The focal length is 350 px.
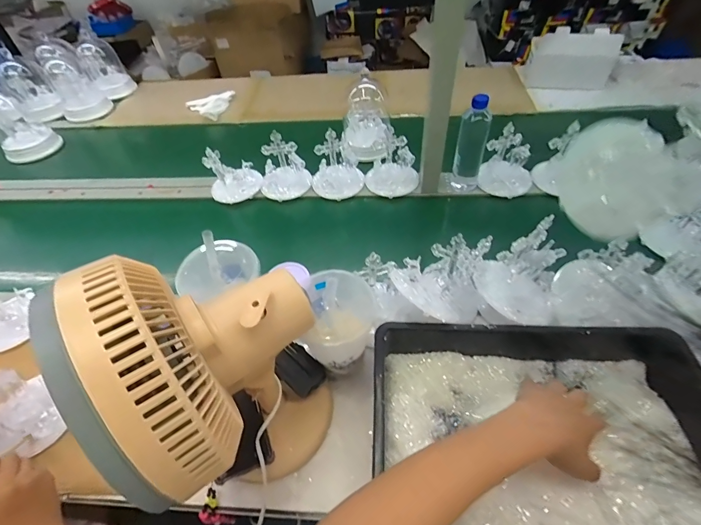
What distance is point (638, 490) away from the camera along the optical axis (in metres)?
0.416

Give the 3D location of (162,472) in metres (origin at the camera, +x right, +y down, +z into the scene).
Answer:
(-0.134, 0.150, 0.250)

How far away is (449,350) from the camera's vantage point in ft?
1.778

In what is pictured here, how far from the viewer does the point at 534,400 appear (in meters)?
0.410

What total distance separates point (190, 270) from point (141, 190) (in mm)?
582

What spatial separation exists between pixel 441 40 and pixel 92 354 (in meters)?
0.678

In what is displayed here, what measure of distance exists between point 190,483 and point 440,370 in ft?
1.196

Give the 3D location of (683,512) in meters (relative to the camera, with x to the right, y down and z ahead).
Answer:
(0.369, 0.277, 0.388)

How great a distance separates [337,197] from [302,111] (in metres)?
0.634

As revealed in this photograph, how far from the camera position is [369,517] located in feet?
1.113

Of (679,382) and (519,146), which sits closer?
(679,382)

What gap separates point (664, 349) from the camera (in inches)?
17.92

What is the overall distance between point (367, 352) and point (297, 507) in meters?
0.228

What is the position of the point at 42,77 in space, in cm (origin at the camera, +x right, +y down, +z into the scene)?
(-105.5, -63.6, 120.1)

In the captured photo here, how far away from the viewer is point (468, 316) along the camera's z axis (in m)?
0.598

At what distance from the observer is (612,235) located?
1.411 feet

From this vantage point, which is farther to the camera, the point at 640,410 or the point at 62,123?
the point at 62,123

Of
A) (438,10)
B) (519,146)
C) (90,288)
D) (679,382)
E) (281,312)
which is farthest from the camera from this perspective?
(519,146)

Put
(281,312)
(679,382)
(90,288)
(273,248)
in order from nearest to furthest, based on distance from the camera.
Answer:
1. (90,288)
2. (281,312)
3. (679,382)
4. (273,248)

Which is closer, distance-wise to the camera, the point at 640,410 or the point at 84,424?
the point at 84,424

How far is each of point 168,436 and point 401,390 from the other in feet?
1.122

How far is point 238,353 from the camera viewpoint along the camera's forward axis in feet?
1.092

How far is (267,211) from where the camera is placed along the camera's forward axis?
95.5 centimetres
